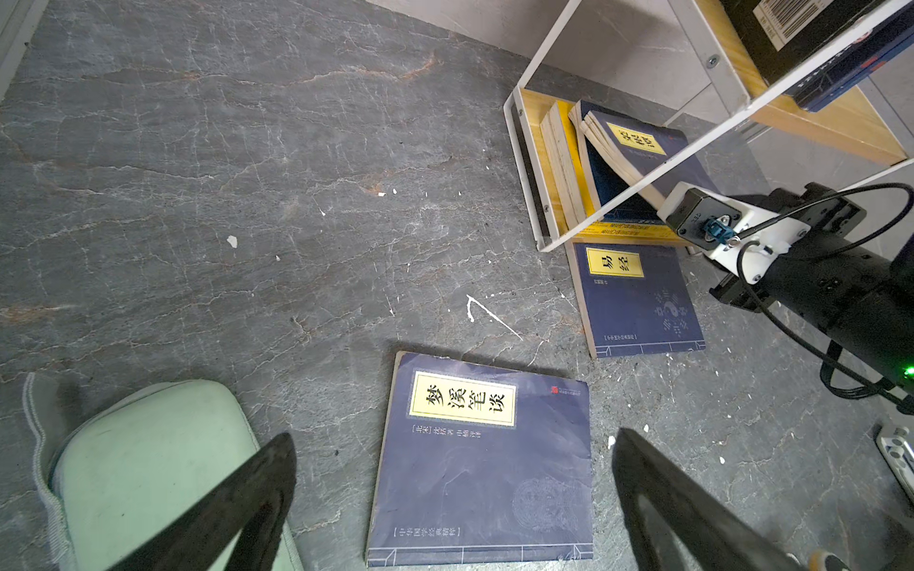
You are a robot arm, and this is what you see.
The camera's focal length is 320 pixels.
Work out how far the yellow book near (622, 229) is from the camera's viewpoint. (Unit: centimetres) Roughly is fine. Don't use digits. -> thirty-six centimetres
Would you say the pale green pouch near (148, 470) is less than 35 centimetres from the gripper's fingertips? -> yep
For a straight-on approach to the blurred navy book near (638, 143), what lateral and vertical repositioning does the gripper need first (centimetres)? Roughly is fine. Don't use digits. -> right: twenty centimetres, up: five centimetres
What lateral offset do the fingertips have to make up to be aligned with the yellow book near (622, 229) (centimetres)? Roughly is fine. Don't use digits. -> right: nineteen centimetres
